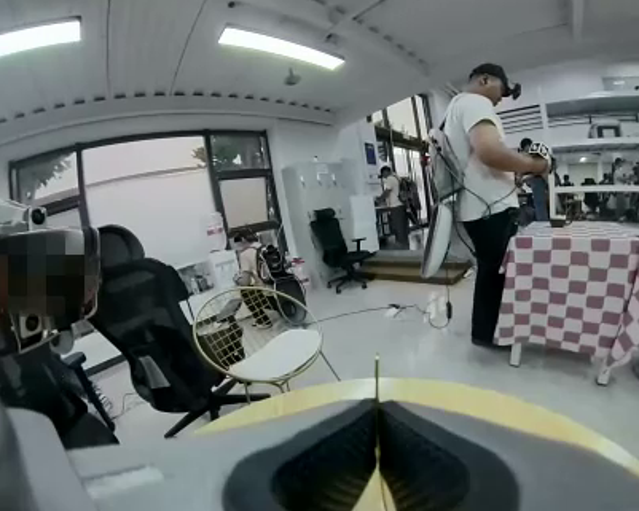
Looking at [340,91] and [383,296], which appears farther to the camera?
[340,91]

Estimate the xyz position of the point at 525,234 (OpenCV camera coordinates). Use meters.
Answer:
(0.997, -0.129, 0.923)

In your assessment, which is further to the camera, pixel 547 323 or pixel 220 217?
pixel 220 217

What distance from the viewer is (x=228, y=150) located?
12.221 feet

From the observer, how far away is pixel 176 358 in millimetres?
931

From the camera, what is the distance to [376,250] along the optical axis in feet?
14.22

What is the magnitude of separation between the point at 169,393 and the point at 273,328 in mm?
1704

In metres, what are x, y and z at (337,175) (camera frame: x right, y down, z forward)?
(0.262, -1.316, 3.931)

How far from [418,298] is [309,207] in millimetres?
2121

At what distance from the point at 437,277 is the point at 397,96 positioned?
2821 millimetres

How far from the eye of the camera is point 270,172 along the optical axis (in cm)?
413.0

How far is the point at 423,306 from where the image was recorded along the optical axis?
7.280ft

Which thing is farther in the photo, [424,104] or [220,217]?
[424,104]

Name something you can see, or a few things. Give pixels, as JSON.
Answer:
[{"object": "spoon", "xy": [375, 378]}]

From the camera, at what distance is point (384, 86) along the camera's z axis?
3347 mm

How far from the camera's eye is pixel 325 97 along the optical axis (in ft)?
12.22

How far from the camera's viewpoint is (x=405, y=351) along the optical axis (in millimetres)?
1563

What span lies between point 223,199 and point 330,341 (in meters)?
2.83
